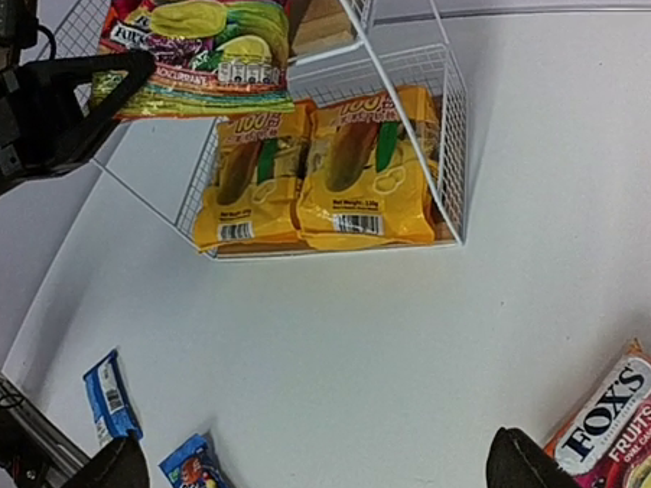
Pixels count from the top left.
> Is it point (91, 425) or point (469, 302) that's closer to the camera?
point (469, 302)
> What is the range offset of point (345, 335) behind point (312, 36) (cm)?
18.6 cm
> What's the range from the camera to point (285, 309) (cm)?
51.7 cm
> Distance of point (386, 234) from the lens (cm)?
44.8 cm
> quick q: point (368, 487) under 70 cm from the cam? (yes/no)
yes
